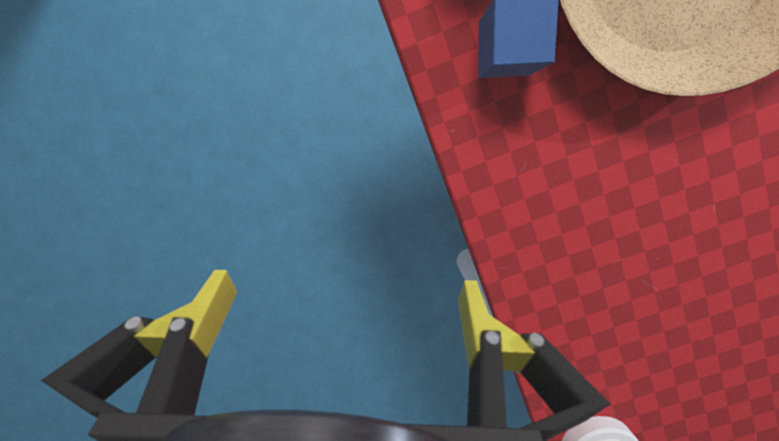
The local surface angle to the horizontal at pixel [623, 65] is 37°.
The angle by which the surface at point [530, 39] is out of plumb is 90°.
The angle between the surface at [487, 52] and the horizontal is 90°.
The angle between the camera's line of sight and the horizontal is 77°.
